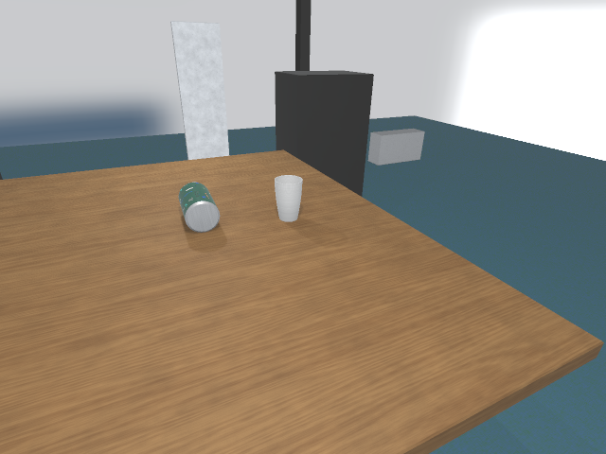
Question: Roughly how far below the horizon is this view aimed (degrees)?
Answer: 27

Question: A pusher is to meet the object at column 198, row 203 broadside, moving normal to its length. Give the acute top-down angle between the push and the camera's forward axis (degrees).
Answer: 67

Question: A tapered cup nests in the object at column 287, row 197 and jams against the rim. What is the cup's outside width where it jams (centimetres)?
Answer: 5.5

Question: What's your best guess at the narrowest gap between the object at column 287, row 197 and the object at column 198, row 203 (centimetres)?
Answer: 12.0

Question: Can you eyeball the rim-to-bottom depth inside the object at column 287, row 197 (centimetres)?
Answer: 8.4

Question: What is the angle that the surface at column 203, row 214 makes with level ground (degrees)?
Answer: 90

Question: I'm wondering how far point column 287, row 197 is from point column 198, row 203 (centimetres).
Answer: 17.3

